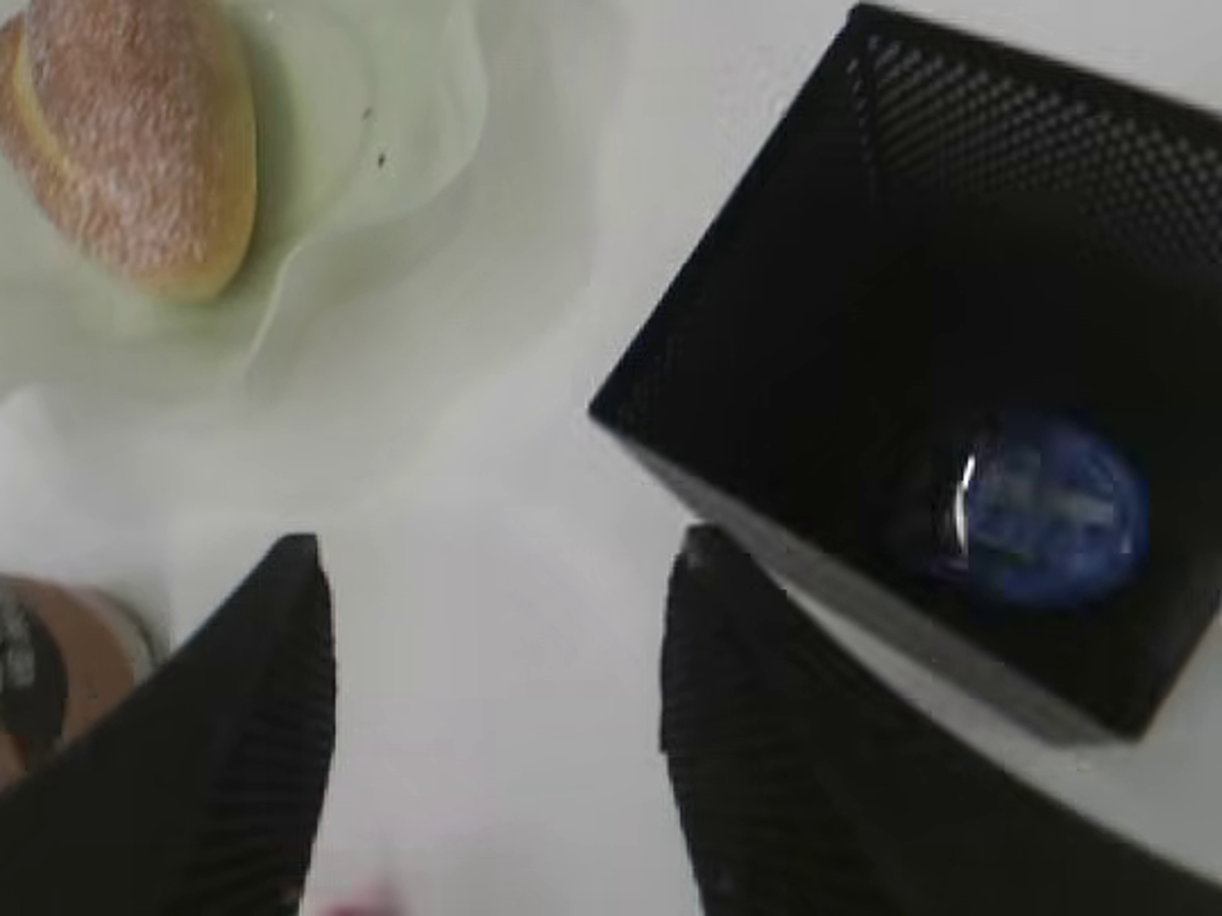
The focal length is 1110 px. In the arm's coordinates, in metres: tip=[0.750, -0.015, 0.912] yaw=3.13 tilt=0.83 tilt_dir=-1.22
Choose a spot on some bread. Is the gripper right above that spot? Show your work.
Bread: at (123, 112)
Where the gripper would land: (700, 635)
Offset right in the picture ≈ -0.125 m
Offset up in the picture ≈ 0.126 m
Picture right, in the arm's axes = (cos(yaw), sin(yaw)) = (cos(3.13), sin(3.13)) = (-1.000, 0.012)
Picture up, in the arm's axes = (-sin(yaw), cos(yaw)) = (-0.012, -1.000)
Move = offset right × picture right + offset up × picture up = -0.125 × (-1.000, 0.012) + 0.126 × (-0.012, -1.000) = (0.123, -0.128) m
Goal = tip + move = (0.750, -0.015) + (0.123, -0.128) = (0.873, -0.143) m
Length of the move = √(0.123² + (-0.128)²) = 0.178 m
Lined up (within 0.02 m)? 0.178 ≥ 0.02, so no
